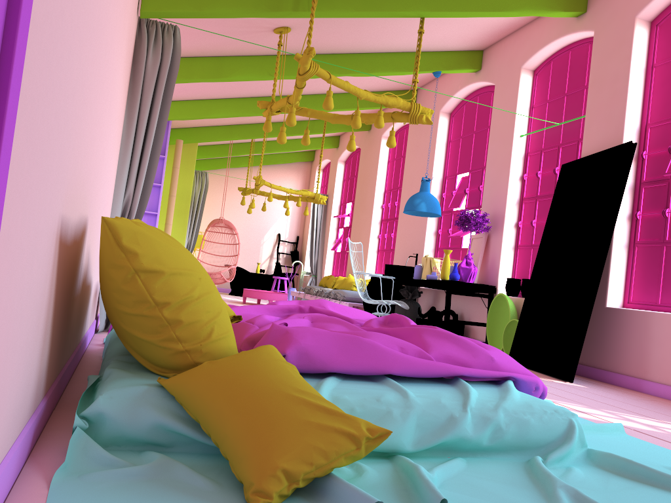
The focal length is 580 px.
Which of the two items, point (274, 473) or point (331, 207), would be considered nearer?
point (274, 473)

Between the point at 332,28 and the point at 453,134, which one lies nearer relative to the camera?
the point at 332,28

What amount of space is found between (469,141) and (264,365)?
740 cm

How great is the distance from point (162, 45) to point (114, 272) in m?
3.82

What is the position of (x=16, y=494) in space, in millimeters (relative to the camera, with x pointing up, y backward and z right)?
(-602, -1481, -814)

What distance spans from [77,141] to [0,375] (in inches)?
40.9

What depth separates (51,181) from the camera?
158 centimetres

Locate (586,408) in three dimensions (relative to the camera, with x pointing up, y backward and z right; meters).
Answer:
(-0.99, -3.84, 1.66)

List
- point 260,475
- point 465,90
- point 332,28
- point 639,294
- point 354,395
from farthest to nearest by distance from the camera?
point 465,90, point 332,28, point 639,294, point 354,395, point 260,475

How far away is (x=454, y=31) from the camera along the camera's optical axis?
284 inches

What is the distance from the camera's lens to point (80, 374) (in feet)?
9.87

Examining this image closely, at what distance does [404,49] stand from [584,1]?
227cm

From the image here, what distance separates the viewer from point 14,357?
1388mm

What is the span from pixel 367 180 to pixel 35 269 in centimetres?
1058

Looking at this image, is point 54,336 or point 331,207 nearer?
point 54,336

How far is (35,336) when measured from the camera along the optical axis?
5.43 ft

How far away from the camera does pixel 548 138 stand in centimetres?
696

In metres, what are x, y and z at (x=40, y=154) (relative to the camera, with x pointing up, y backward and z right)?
(0.24, -1.37, -0.70)

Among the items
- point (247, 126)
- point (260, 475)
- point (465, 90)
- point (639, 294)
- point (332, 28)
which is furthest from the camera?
point (247, 126)

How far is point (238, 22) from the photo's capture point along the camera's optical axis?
602 cm

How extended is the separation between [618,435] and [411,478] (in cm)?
173

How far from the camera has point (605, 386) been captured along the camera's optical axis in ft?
16.8

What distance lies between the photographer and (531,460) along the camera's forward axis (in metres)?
2.30
